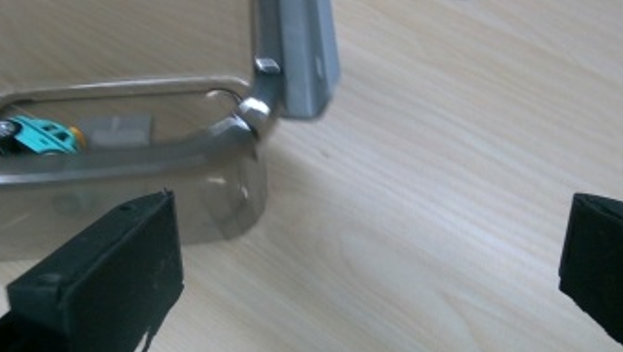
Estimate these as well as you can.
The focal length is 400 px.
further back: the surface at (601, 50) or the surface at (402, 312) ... the surface at (601, 50)
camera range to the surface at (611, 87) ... 0.296 meters
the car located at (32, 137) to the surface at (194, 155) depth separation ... 0.110 meters
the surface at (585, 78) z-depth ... 0.300 meters
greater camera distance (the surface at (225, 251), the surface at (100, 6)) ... the surface at (100, 6)
